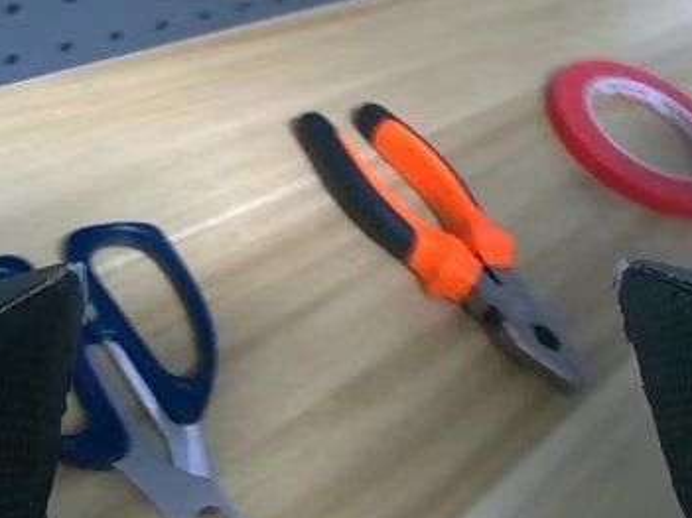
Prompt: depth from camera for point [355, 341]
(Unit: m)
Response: It's about 0.300 m away.

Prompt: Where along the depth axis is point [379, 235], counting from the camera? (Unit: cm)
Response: About 32.7 cm from the camera.

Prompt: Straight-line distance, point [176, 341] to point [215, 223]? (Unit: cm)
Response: Roughly 5.9 cm.

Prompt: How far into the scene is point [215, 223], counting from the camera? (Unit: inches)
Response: About 12.3 in from the camera.

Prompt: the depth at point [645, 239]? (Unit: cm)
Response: I'd estimate 40.6 cm.

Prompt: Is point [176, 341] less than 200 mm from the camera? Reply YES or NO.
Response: NO.

